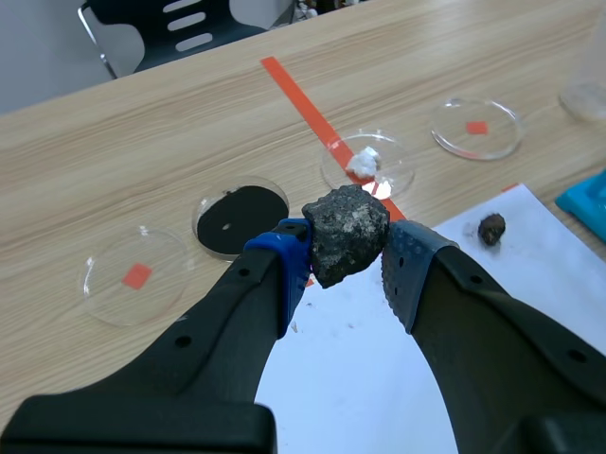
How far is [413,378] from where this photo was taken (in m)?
0.256

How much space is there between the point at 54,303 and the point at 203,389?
29.9cm

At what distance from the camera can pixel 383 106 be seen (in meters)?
0.419

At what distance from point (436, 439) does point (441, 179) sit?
8.82 inches

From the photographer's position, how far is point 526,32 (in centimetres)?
48.6

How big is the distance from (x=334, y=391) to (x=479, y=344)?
18.4 centimetres

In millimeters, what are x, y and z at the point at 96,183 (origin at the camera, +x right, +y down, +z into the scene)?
(-214, -52, 376)

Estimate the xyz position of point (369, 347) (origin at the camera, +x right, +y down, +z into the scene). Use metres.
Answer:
(0.046, 0.082, 0.269)

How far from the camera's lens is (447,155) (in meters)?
0.372

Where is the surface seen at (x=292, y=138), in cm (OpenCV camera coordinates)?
(-1.5, -10.2, 39.8)

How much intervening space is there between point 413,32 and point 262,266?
51.1 cm

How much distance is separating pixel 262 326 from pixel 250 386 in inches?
0.65

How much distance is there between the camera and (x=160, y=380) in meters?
0.068

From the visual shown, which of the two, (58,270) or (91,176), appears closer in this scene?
(58,270)

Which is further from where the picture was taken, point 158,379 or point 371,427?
point 371,427

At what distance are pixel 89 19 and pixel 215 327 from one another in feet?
3.512

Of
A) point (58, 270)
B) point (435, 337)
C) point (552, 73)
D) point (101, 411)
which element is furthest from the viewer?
point (552, 73)

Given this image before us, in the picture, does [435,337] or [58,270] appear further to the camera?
[58,270]

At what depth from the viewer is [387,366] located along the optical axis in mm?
261

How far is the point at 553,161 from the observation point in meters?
0.360

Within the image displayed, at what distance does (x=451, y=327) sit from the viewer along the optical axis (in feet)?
0.337

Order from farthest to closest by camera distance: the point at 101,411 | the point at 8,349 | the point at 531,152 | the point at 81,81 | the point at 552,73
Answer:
the point at 81,81, the point at 552,73, the point at 531,152, the point at 8,349, the point at 101,411

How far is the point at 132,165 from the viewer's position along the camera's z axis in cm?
38.9
